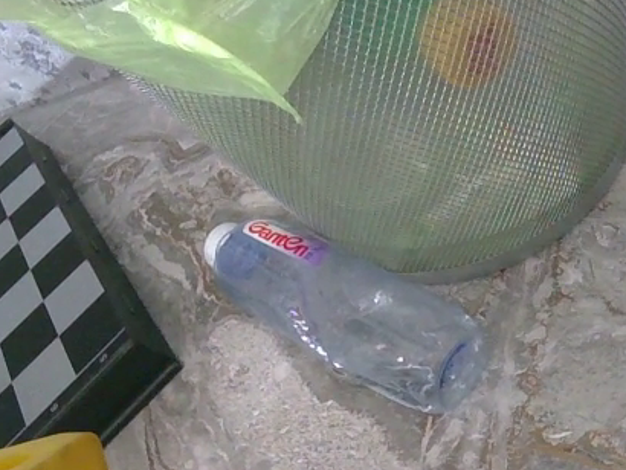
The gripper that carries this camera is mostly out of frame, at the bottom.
the checkered board at column 32, row 339 side relative to gripper (left/right): left
approach-axis distance from the gripper tips to the checkered board at column 32, row 339: 25 cm
the thin green bag at column 222, row 19 depth along approach from fingertips: 9 cm
left/right shift for the thin green bag at column 222, row 19: left by 5 cm
TCP vertical move in camera frame for the thin green bag at column 222, row 19: up
tool tip to the labelled bottle at column 379, row 325: 18 cm
